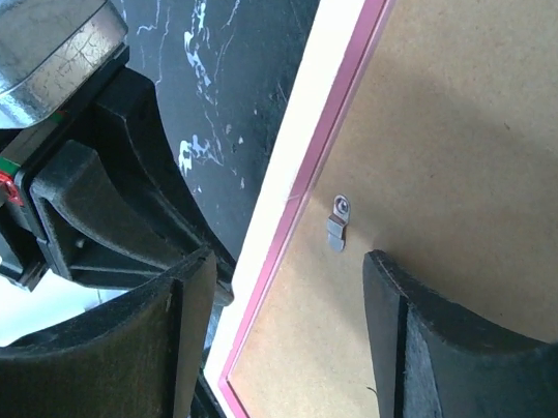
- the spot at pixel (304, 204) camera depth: 178 millimeters.
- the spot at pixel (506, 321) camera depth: 122 millimeters.
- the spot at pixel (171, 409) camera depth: 101 millimeters.
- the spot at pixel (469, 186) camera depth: 119 millimeters.
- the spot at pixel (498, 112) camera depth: 106 millimeters.
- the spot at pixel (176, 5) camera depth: 233 millimeters.
